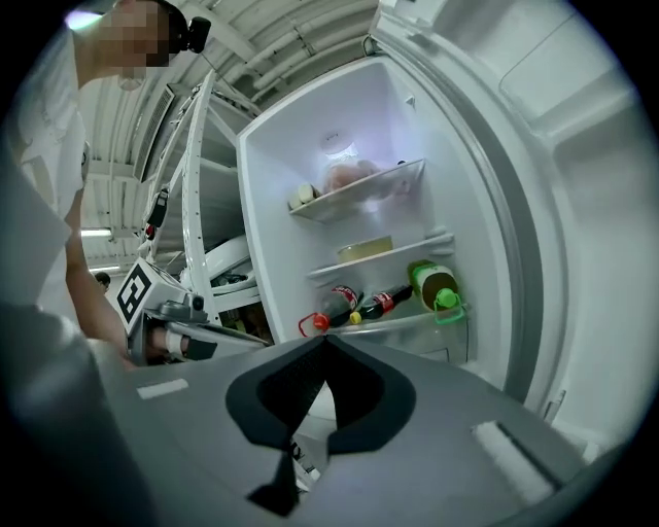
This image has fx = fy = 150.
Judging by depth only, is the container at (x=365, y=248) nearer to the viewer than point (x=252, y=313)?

Yep.

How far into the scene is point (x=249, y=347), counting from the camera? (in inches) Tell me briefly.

Seen from the camera, point (x=249, y=347) lies at a depth of 4.5 inches.

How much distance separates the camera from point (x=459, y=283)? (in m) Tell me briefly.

Relative to the camera, point (x=459, y=283) sits at a depth of 0.327 metres.

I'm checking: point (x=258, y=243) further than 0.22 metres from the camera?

Yep.

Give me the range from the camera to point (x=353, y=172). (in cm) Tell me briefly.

Point (x=353, y=172) lies at roughly 37.5 centimetres from the camera.

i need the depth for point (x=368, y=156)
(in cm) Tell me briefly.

Point (x=368, y=156) is at a depth of 55.2 centimetres.

